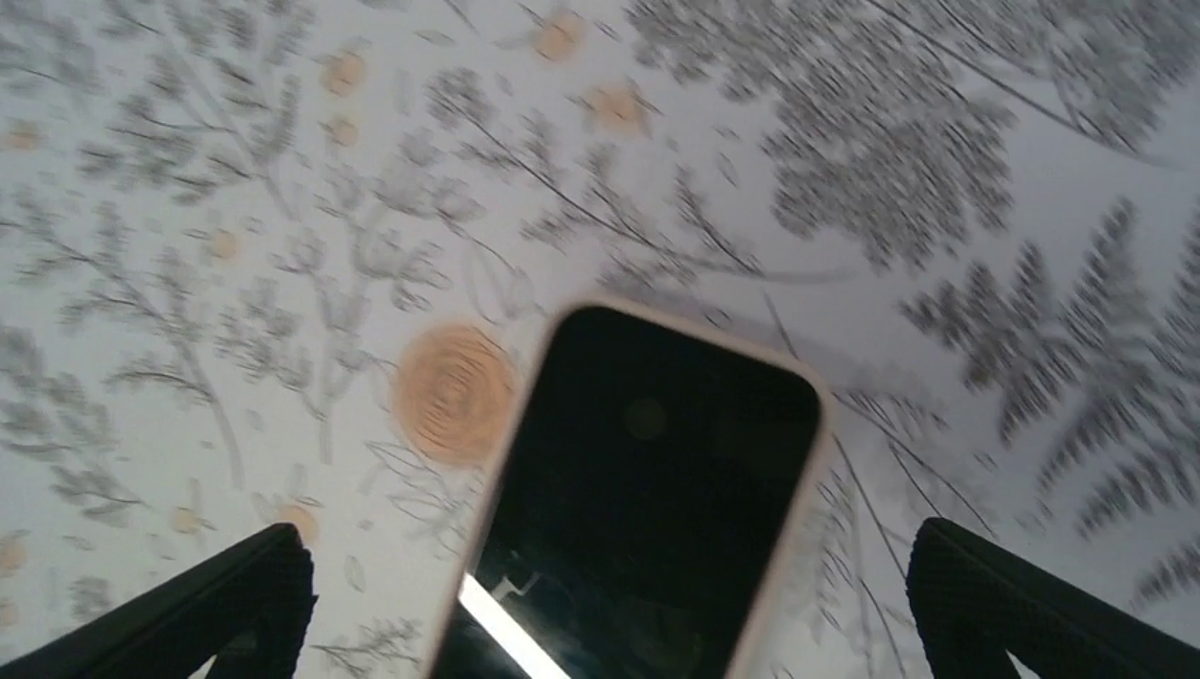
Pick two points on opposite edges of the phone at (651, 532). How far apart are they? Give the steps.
Physical size ~ 7.9 cm
Edge pixels: (492, 475), (780, 579)
Size in pixels = sqrt((780 - 492)**2 + (579 - 475)**2) = 306 px
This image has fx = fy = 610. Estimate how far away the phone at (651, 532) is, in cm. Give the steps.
Distance = focal length * physical size / size in pixels = 610 * 7.9 / 306 = 15.7 cm
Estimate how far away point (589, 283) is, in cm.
16.6
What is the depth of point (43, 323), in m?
0.211
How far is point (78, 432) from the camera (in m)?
0.205
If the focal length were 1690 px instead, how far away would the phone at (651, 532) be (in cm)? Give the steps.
Distance = focal length * physical size / size in pixels = 1690 * 7.9 / 306 = 43.6 cm
